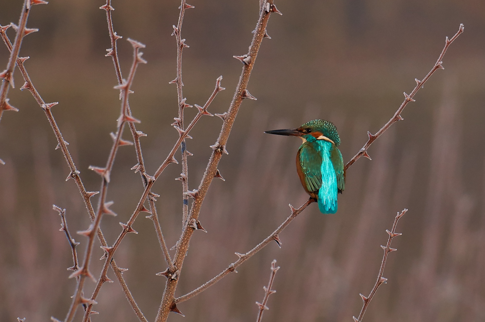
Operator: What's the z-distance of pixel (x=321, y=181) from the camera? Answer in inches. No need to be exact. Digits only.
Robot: 32
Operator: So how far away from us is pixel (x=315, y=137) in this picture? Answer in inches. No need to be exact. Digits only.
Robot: 36
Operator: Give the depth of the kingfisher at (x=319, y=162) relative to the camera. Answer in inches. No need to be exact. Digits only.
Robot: 33
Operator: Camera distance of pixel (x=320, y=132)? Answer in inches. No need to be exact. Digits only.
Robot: 36
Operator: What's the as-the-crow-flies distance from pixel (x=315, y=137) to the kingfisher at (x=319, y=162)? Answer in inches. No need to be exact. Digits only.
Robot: 3
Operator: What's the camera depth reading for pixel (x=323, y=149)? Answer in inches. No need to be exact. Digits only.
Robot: 34
